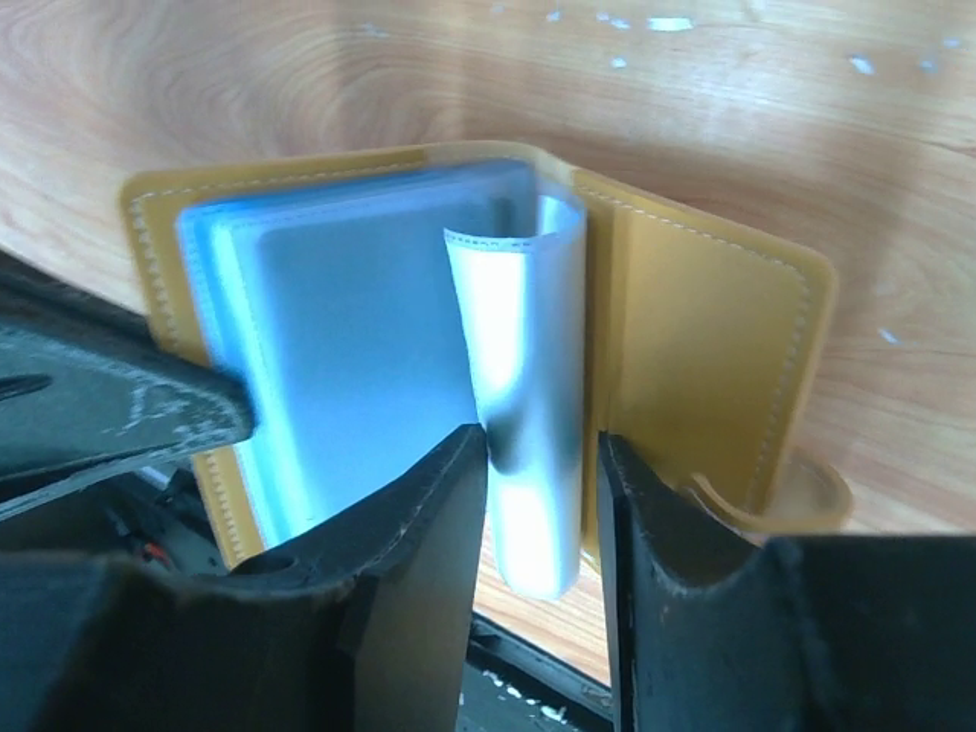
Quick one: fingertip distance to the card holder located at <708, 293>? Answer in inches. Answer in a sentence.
The gap between the jaw tips and the card holder located at <708, 293> is about 2 in.
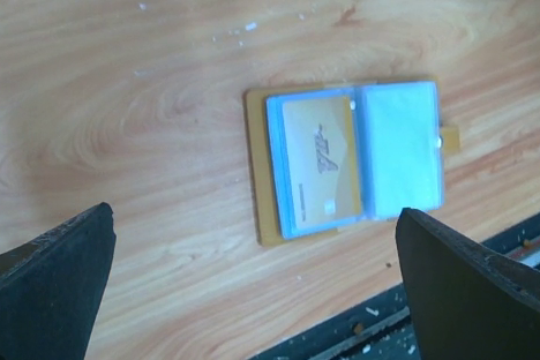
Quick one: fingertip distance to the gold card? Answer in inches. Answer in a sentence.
The gap between the jaw tips and the gold card is about 8 in.
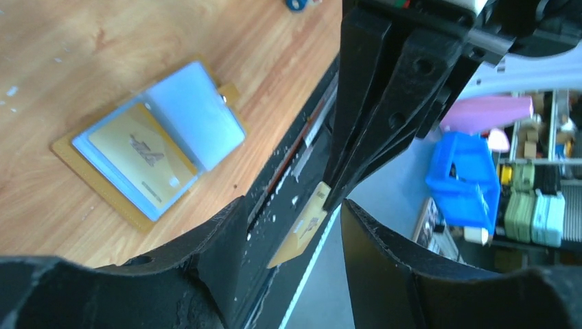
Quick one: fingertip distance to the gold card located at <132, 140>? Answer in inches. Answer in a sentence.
The gap between the jaw tips and the gold card located at <132, 140> is about 7 in.
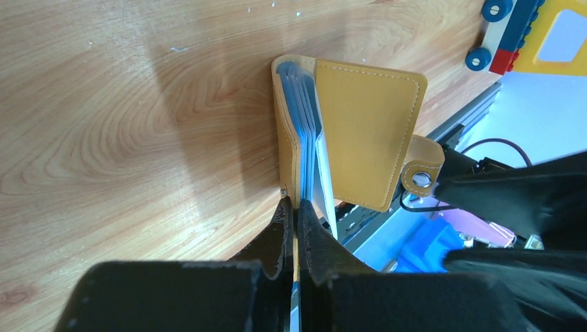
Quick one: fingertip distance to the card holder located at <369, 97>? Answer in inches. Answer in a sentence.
The gap between the jaw tips and the card holder located at <369, 97> is about 3 in.
